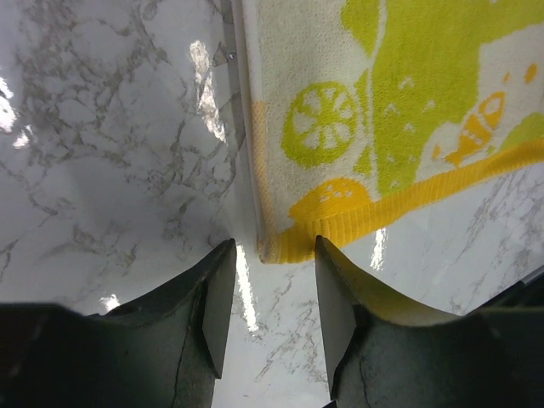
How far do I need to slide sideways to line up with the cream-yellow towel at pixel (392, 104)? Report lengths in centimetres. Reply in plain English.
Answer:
For the cream-yellow towel: 5 centimetres to the right.
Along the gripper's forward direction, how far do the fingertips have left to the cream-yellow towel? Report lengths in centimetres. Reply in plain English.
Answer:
I'd say 5 centimetres.
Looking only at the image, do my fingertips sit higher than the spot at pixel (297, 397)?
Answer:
Yes.
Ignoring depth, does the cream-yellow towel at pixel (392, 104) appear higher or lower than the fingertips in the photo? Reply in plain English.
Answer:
In the photo, the cream-yellow towel at pixel (392, 104) appears higher than the fingertips.
